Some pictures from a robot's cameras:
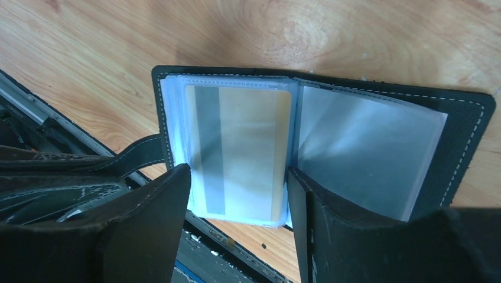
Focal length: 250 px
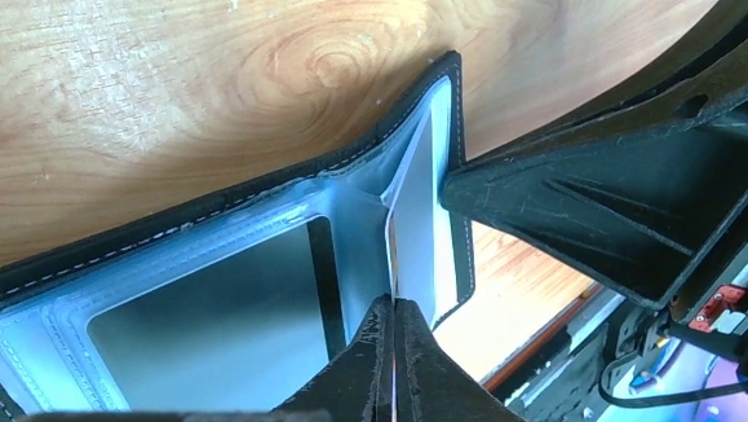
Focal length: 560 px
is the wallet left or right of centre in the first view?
right
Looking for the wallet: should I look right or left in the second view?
left
